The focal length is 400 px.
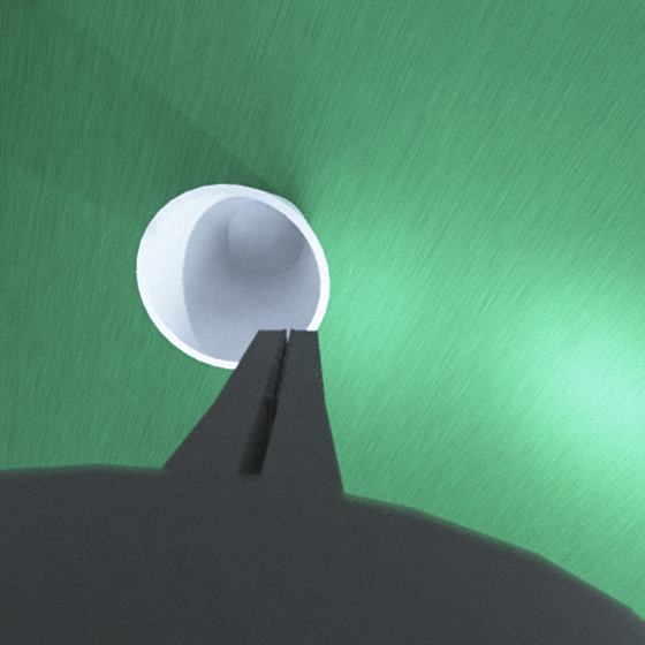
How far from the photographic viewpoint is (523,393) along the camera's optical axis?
26.5 centimetres

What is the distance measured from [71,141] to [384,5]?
16.9 cm

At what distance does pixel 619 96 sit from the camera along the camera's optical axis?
0.197m

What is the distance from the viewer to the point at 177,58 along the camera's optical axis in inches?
7.56

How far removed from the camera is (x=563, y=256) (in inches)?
9.01

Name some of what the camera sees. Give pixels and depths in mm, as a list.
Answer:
- cup [230, 271]: 215 mm

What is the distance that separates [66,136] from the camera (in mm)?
206

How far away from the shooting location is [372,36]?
188 mm

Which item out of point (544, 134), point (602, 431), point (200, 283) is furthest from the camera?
point (602, 431)

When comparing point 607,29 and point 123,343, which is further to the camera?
point 123,343

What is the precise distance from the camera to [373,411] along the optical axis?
271mm

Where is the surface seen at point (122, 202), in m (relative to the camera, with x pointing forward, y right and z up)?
(0.218, -0.110, 0.066)

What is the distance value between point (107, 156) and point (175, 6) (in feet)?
0.258

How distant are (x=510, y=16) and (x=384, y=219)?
0.107 meters

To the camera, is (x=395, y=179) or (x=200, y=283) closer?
(x=200, y=283)

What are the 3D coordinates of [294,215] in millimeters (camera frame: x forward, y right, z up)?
(134, -10, 36)

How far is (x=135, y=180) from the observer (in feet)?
0.702

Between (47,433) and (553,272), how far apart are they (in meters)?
0.351
